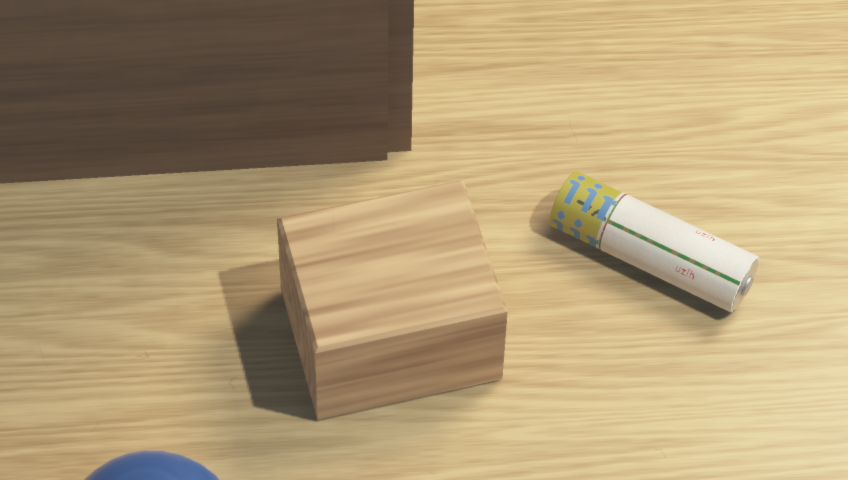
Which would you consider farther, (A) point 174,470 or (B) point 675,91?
(B) point 675,91

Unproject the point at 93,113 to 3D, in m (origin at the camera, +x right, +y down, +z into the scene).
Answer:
(-0.112, -0.043, 0.864)

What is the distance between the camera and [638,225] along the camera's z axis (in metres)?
0.861

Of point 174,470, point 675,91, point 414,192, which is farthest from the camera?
point 675,91

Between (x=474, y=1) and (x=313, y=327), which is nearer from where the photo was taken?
(x=313, y=327)

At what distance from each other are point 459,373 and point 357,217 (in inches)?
2.41

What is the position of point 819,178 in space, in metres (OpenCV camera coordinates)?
(0.139, -0.022, 0.898)

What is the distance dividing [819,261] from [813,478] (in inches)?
3.37

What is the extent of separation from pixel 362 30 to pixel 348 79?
0.026m

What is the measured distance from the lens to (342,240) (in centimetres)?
82.7

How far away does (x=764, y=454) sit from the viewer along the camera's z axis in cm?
83.5

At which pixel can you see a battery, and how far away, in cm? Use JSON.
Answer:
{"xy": [654, 241], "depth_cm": 85.9}

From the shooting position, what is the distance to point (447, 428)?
839 millimetres

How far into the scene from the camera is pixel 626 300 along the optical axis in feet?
2.849

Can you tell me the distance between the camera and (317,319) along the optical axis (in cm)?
81.0

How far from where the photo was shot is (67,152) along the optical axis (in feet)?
2.888

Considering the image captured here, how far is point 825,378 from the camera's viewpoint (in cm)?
85.2

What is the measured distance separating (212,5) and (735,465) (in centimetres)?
22.6
